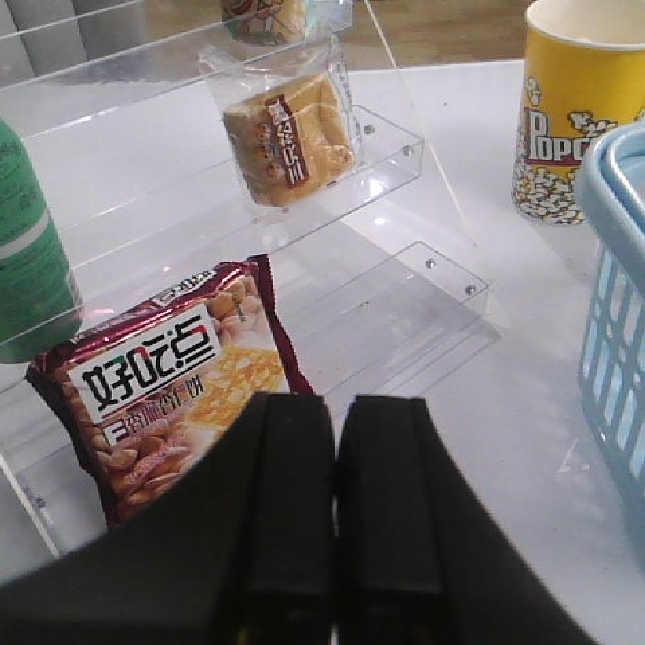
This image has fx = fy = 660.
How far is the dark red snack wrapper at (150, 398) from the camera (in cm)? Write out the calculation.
Physical size ≈ 13.5 cm
Edges: (72, 443), (281, 325)
Apparent size = √((281 − 72)² + (443 − 325)²) = 240 px
Depth = focal length × physical size / apparent size = 660 × 13.5 / 240 = 37.1 cm
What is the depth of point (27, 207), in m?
0.33
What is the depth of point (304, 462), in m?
0.09
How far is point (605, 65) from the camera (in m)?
0.50
